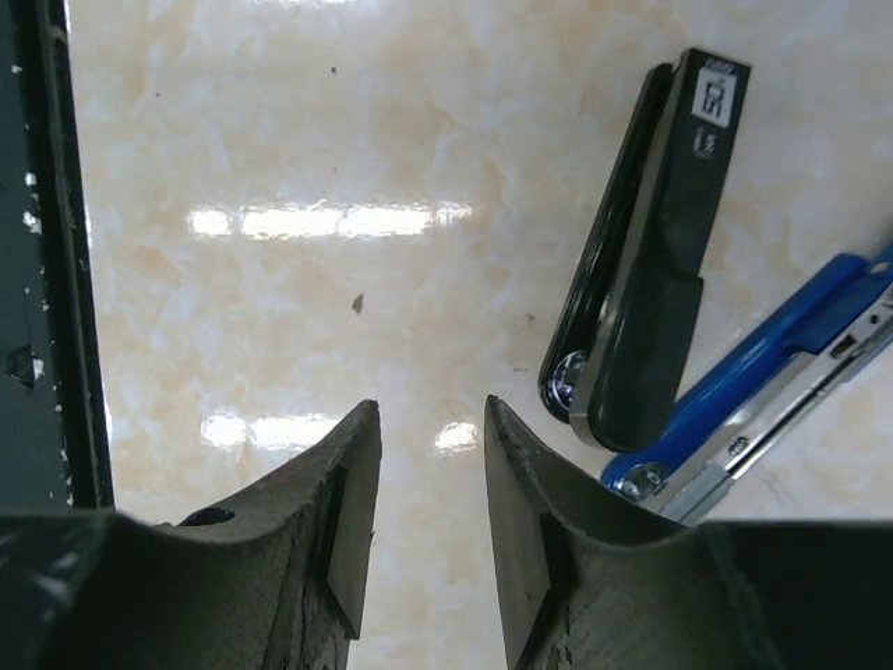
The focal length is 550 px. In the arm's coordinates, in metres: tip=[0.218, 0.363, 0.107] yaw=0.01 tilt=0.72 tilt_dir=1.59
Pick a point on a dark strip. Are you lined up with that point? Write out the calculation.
Dark strip: pixel (42, 279)
Spot straight below the gripper: (435, 351)
Error right in the picture ≈ -0.176 m
Error up in the picture ≈ 0.030 m
Picture right, in the arm's axes = (cos(yaw), sin(yaw)) = (cos(0.01), sin(0.01)) = (1.000, 0.010)
Picture up, in the arm's axes = (-sin(yaw), cos(yaw)) = (-0.010, 1.000)
Move = error right × picture right + error up × picture up = -0.176 × (1.000, 0.010) + 0.030 × (-0.010, 1.000) = (-0.176, 0.028) m
New position = tip + move = (0.218, 0.363) + (-0.176, 0.028) = (0.042, 0.391) m
Length of the move = √((-0.176)² + 0.028²) = 0.178 m
Lined up (within 0.02 m)? 0.178 ≥ 0.02, so no
